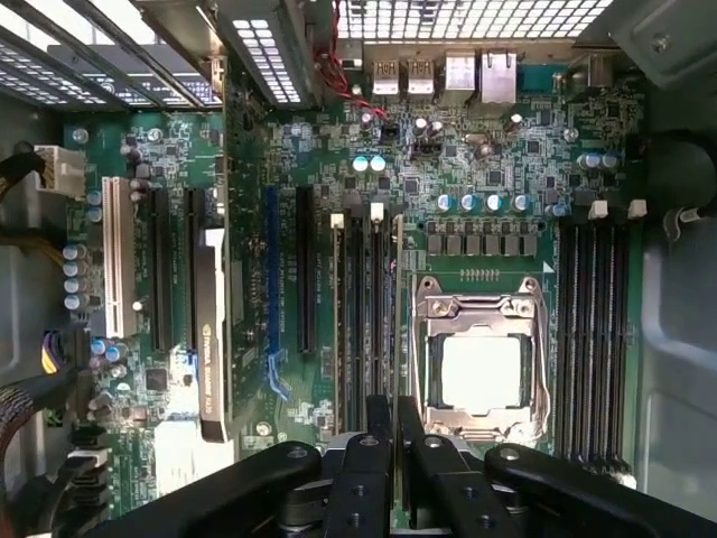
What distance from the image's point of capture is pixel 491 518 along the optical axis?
75mm

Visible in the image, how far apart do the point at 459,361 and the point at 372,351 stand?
1.89 inches

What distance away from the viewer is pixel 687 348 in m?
0.214

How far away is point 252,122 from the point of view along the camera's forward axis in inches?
7.98

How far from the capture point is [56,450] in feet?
0.791

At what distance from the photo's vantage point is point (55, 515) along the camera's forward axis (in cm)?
21.1

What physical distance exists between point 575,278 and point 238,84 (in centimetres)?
19.9

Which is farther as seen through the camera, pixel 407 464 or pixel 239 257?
pixel 239 257

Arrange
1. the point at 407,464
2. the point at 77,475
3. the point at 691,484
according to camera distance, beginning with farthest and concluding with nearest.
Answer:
the point at 77,475 → the point at 691,484 → the point at 407,464

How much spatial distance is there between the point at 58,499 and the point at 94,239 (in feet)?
0.440

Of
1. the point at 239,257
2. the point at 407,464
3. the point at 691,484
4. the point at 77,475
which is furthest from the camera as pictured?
the point at 77,475

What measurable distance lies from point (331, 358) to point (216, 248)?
10.1 cm

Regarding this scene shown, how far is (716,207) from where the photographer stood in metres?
0.197

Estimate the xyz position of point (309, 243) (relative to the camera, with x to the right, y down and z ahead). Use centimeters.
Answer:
(-2.6, -1.7, 24.1)

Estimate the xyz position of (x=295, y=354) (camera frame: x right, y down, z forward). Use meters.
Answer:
(-0.035, 0.045, 0.249)

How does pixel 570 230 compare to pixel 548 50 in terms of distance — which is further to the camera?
pixel 570 230

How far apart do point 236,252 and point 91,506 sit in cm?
18.0

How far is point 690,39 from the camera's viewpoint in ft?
0.527

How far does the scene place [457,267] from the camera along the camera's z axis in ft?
0.800

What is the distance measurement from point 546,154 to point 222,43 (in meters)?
0.174

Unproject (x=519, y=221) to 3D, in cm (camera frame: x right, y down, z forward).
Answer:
(8.9, -2.9, 24.3)

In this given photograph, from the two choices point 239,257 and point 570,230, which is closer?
point 239,257

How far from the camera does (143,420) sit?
25.1 centimetres
